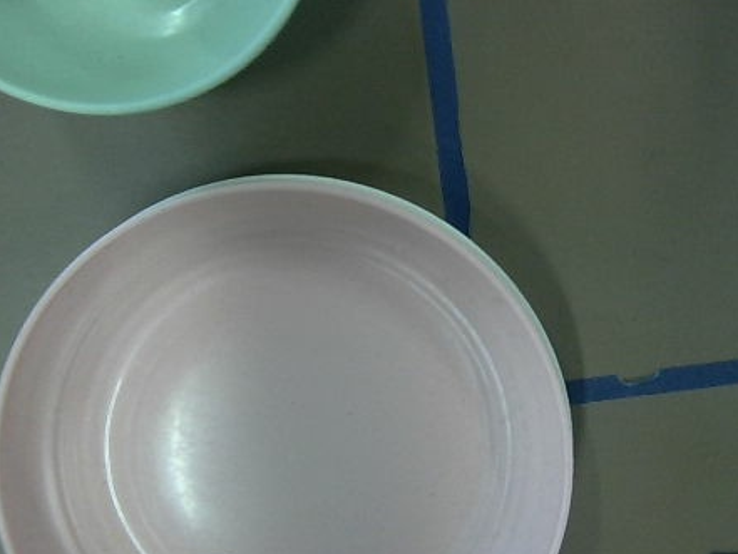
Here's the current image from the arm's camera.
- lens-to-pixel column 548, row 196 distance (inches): 11.8
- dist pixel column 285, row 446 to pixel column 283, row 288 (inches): 2.5
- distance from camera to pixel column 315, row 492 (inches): 12.0
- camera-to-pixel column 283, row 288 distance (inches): 11.6
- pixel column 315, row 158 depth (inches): 11.7
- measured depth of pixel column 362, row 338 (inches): 11.7
